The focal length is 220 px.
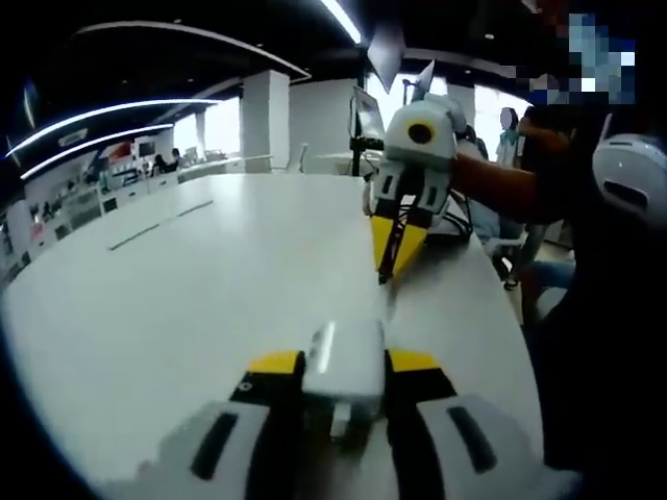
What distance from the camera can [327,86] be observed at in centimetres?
406.4

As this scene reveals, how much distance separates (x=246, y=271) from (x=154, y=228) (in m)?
0.31

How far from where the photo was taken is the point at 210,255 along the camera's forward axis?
0.781 ft

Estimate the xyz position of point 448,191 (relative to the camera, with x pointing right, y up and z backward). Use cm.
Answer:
(11.5, 6.2, -20.5)

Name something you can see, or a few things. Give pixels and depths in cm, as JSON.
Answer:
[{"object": "white table", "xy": [177, 302], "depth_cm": 15.8}, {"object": "white charger adapter", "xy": [345, 359], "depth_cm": 8.5}]

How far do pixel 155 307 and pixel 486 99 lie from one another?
213.61 inches

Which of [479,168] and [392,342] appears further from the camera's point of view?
[479,168]

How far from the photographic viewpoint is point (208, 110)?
4.43m

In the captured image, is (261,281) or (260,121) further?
(260,121)

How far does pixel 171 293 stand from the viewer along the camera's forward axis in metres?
0.17

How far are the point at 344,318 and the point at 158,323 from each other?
0.16 metres

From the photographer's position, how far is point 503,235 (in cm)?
82.9

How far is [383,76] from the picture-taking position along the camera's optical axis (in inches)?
30.31

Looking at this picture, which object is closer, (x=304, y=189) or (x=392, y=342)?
(x=392, y=342)

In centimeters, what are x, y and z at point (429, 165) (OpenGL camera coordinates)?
(9.7, 9.0, -20.8)

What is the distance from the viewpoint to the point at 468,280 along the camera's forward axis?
0.653 feet

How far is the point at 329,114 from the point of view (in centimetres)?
433.4

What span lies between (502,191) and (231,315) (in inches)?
15.18
